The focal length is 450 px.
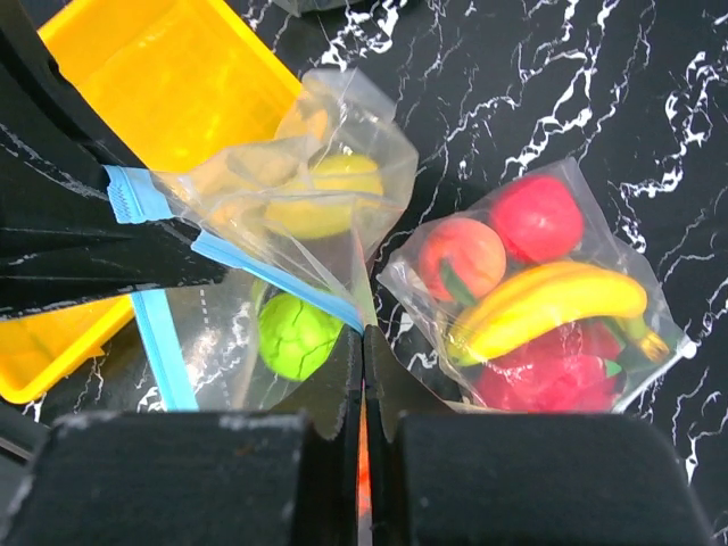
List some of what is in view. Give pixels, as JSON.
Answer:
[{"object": "fake food", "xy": [298, 334]}]

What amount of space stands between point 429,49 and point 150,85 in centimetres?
28.8

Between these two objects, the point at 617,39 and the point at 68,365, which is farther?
the point at 617,39

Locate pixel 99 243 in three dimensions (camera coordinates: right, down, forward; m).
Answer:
(-0.088, -0.011, 0.145)

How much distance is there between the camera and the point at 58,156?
11.1 centimetres

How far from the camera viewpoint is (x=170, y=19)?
1.495 ft

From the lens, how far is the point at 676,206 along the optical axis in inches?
17.23

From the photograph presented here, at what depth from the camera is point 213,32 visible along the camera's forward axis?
0.45 metres

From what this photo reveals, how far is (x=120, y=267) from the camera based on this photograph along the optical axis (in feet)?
0.50

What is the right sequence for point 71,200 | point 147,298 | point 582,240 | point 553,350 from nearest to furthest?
point 71,200 < point 147,298 < point 553,350 < point 582,240

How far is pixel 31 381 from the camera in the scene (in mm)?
398

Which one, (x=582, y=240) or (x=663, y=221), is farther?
(x=663, y=221)

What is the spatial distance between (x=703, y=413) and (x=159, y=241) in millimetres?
501

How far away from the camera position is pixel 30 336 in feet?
1.42

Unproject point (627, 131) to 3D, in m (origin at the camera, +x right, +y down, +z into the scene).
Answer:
(0.260, -0.147, 0.443)

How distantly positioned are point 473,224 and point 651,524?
0.35 metres

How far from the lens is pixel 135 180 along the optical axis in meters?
0.13

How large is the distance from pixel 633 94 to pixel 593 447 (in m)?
0.52
